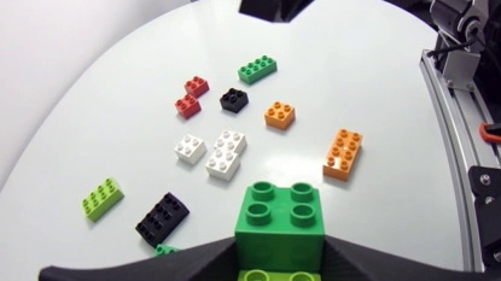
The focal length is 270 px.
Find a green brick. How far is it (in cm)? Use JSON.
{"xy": [280, 227], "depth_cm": 9.4}
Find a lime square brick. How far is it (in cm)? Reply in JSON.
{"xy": [105, 195], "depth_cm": 32.1}
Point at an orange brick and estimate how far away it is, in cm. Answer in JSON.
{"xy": [342, 153], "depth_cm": 32.1}
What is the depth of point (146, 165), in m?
0.370
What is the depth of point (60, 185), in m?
0.372
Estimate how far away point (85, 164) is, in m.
0.393
